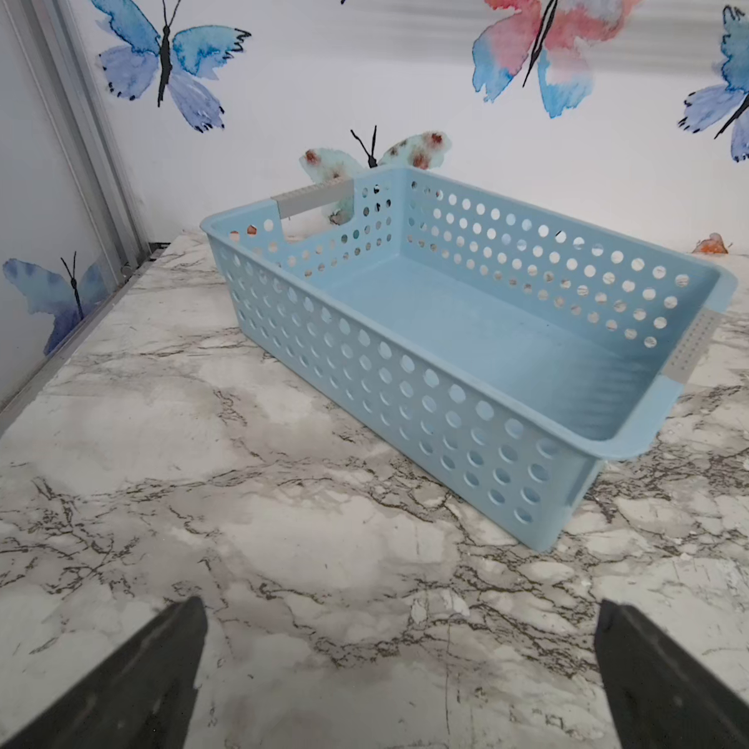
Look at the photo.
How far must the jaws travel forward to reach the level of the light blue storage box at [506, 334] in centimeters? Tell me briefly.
26.7 centimetres forward.
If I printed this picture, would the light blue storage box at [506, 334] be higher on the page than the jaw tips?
Yes.
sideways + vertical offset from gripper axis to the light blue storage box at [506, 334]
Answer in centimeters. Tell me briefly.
Go 9.1 centimetres right and 3.7 centimetres down.
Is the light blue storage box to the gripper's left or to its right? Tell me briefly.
The light blue storage box? right.
